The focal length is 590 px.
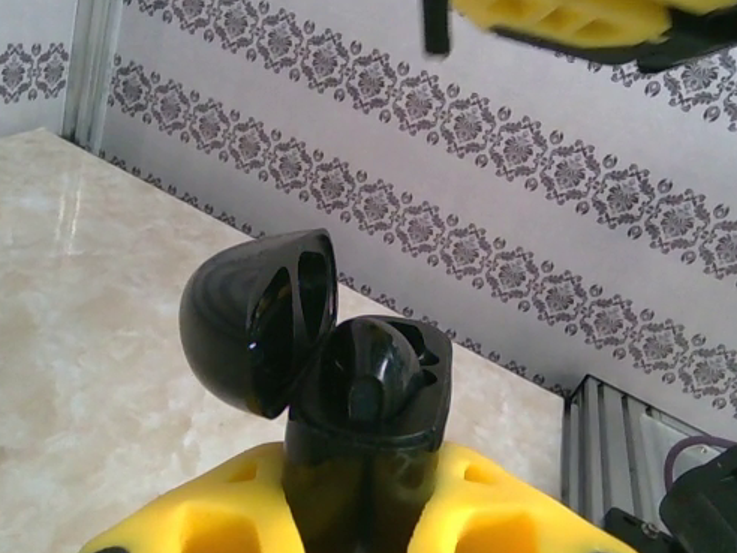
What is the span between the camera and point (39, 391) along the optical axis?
1.312 ft

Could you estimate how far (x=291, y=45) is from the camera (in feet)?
2.20

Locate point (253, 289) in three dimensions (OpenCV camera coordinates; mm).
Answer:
(-14, 2, 72)

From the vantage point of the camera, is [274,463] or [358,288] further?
[358,288]

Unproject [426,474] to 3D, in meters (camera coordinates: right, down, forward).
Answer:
(0.007, 0.024, 0.073)

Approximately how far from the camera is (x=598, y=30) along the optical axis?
134 millimetres

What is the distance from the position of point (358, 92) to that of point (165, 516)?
25.39 inches

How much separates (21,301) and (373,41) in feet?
1.43

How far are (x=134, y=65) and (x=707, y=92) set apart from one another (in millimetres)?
657

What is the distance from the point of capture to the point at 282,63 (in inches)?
26.88

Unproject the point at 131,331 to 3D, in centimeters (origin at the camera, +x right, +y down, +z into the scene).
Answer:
(-19.7, 4.6, 48.3)

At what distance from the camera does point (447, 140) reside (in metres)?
0.66

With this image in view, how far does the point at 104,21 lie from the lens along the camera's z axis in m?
0.72

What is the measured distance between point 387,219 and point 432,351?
623mm

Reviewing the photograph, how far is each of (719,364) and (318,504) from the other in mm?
699

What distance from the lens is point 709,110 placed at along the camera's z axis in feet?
1.85

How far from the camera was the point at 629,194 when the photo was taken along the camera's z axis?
2.019 ft

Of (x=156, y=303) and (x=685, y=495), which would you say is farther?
(x=156, y=303)

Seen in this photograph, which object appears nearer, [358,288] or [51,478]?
[51,478]

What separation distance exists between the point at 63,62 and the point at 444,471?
0.81 metres

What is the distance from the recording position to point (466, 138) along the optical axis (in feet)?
2.12

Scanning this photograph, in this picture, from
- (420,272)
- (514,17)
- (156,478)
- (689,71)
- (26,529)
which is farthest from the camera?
(420,272)

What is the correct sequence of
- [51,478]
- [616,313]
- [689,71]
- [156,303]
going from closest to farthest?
1. [51,478]
2. [156,303]
3. [689,71]
4. [616,313]
